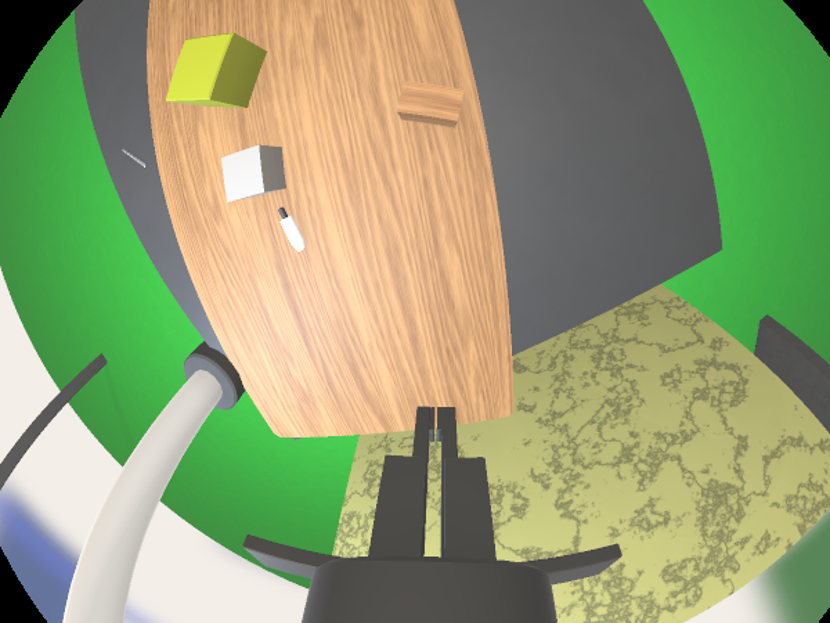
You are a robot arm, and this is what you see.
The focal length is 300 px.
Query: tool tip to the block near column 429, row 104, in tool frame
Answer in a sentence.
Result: Seen from the gripper's frame, the fingertips reach the block near column 429, row 104 by moving 6 mm left, 169 mm up and 101 mm forward.
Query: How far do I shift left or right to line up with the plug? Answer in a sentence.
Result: Measured left/right from the fingertips, the plug sits 124 mm left.
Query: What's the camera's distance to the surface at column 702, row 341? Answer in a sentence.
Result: The depth of the surface at column 702, row 341 is 301 mm.
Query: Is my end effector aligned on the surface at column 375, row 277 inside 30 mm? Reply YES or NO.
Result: NO
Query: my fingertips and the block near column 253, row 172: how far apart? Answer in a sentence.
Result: The block near column 253, row 172 is located 214 mm from the end effector's fingertips.
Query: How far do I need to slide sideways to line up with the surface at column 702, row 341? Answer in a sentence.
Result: Lining my fingers up with the surface at column 702, row 341 takes a sideways move of 371 mm right.
